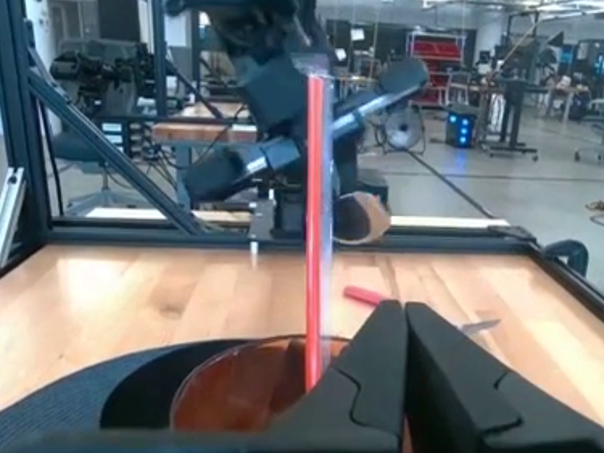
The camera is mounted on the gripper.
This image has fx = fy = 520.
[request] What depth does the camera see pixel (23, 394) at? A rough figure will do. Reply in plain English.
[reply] Around 44 cm.
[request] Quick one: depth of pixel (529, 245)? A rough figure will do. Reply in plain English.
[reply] Pixel (529, 245) sits about 76 cm away.
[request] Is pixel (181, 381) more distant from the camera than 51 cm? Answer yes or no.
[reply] no
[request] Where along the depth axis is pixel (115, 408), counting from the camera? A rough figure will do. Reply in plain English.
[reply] About 35 cm.
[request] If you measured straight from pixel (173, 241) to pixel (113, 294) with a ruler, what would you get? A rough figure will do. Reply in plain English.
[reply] Roughly 17 cm.
